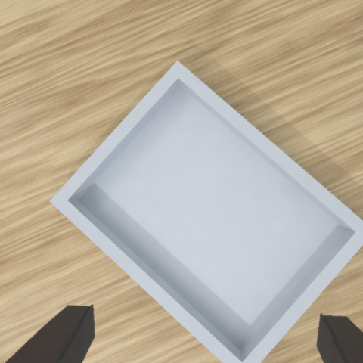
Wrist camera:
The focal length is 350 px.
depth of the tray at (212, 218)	21 cm
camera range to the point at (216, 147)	22 cm
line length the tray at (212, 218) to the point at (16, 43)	17 cm
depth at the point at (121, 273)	22 cm
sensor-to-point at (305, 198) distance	21 cm
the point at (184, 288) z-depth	21 cm
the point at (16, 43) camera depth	24 cm
